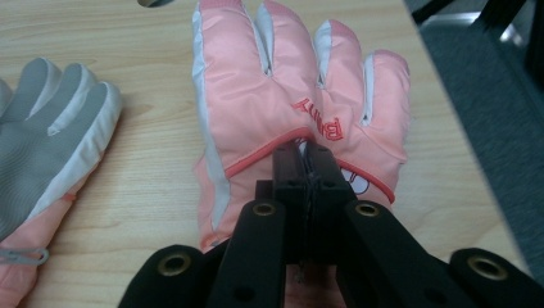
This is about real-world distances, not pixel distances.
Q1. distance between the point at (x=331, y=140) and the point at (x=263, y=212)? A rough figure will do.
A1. 67mm

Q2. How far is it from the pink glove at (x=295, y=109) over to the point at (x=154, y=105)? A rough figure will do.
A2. 148mm

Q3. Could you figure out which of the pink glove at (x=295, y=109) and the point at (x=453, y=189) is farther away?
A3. the point at (x=453, y=189)

